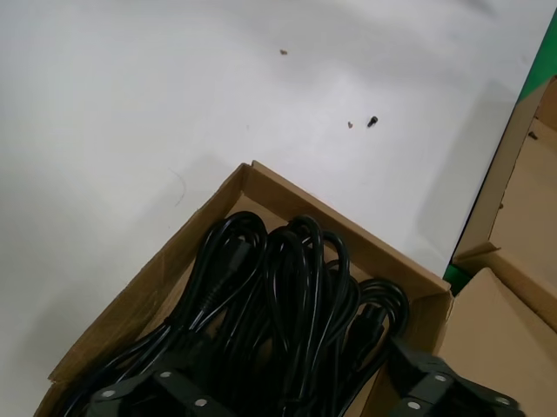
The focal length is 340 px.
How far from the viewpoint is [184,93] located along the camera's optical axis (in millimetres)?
323

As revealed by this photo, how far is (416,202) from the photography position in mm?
331

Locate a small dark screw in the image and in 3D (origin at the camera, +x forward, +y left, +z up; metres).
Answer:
(372, 121), at (0.354, -0.095, 0.093)

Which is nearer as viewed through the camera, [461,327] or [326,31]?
[461,327]

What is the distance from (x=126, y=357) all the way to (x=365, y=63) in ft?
1.20

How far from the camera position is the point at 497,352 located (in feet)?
0.89

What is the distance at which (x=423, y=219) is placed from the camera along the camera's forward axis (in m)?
0.33

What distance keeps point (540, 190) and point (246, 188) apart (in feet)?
1.05

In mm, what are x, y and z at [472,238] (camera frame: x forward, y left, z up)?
(304, -172, -25)

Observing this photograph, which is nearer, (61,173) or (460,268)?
(61,173)

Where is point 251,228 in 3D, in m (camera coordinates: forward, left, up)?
(0.266, 0.023, -0.014)

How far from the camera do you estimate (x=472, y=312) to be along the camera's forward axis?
263 mm

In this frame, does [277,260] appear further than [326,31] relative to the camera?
No

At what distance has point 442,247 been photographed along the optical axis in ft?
1.05

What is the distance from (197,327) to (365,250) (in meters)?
0.13

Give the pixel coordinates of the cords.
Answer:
(278, 287)

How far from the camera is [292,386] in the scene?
18.4 cm

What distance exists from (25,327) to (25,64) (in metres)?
0.23

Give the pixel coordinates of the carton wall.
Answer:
(195,230)

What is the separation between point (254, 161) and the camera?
247 mm
